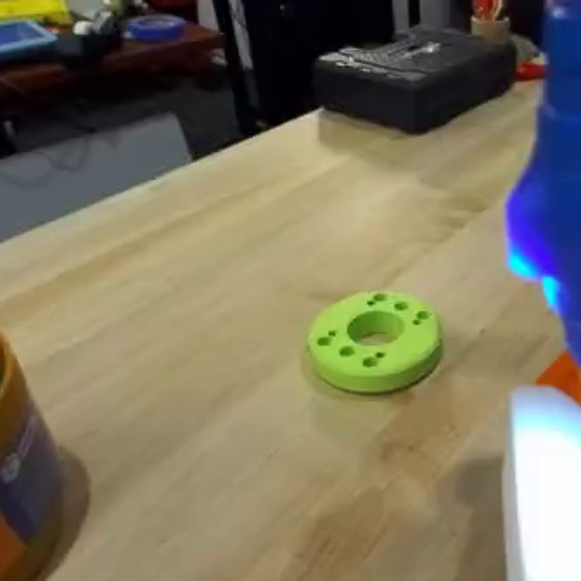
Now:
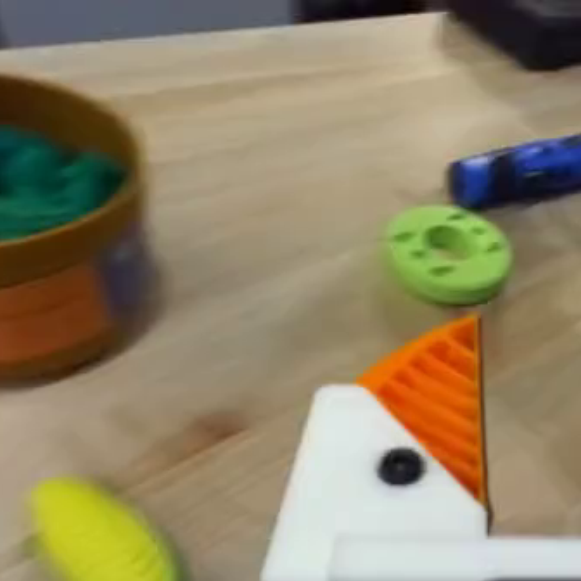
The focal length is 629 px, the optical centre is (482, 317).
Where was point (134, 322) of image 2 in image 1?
[58, 531]
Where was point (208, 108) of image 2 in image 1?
[100, 279]
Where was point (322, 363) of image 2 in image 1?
[274, 502]
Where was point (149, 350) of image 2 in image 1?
[83, 555]
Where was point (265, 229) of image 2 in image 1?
[183, 381]
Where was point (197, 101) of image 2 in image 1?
[88, 276]
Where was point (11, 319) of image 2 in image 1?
out of view
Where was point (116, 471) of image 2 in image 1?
out of view
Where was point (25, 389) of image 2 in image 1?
out of view
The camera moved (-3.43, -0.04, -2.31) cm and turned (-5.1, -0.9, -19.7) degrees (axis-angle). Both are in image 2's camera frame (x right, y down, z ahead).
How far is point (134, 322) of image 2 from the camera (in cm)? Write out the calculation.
In image 1: (58, 531)
Lens distortion: small
With the camera's turn undone = (58, 531) rotated by (5.1, 0.9, 19.7) degrees = (42, 321)
Parallax in x = 42 - 134 = -92 px
Pixels from centre = 42 - 482 = -440 px
Depth = (focal length * move right - pixels from centre * move ahead) / parallax = (629 * (-3.43) - (-440) * (-2.31)) / (-92) = (-2157.47 - 1016.4) / (-92) = -3173.87 / (-92) = 34.5 cm
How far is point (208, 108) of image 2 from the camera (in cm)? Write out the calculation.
In image 1: (100, 279)
Lens distortion: small
With the camera's turn undone = (100, 279) rotated by (5.1, 0.9, 19.7) degrees = (151, 97)
Parallax in x = 151 - 208 = -57 px
Pixels from centre = 151 - 482 = -331 px
Depth = (focal length * move right - pixels from centre * move ahead) / parallax = (629 * (-3.43) - (-331) * (-2.31)) / (-57) = (-2157.47 - 764.61) / (-57) = -2922.08 / (-57) = 51.3 cm
